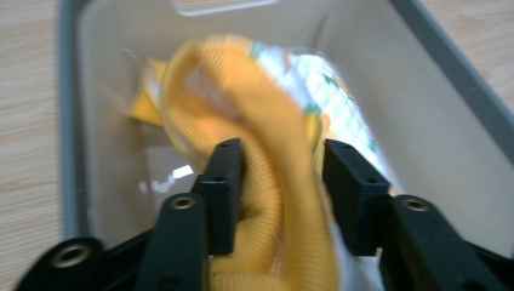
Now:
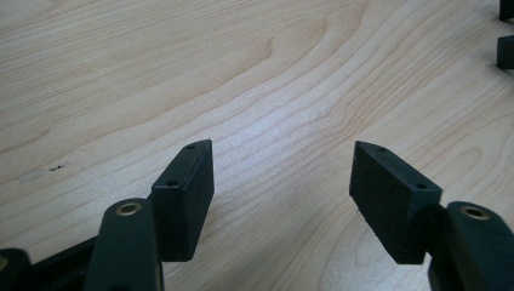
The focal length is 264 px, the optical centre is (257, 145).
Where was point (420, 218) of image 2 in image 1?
on the gripper
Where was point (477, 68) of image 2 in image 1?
out of view
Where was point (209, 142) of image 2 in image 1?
on the gripper
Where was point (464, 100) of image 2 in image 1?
out of view
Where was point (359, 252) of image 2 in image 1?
out of view
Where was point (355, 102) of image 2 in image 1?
out of view
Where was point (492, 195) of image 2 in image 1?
out of view
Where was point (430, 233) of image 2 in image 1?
on the gripper
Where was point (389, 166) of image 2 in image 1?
on the gripper
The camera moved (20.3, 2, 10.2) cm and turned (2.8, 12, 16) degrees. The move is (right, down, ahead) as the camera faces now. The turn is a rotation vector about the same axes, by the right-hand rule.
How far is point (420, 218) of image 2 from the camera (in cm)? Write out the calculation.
Match in image 1: it moves with the camera, so can't triangulate
Estimated depth ≈ 7.0 cm
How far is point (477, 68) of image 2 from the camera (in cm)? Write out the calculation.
Match in image 1: out of view, so can't triangulate
Estimated depth ≈ 18.7 cm
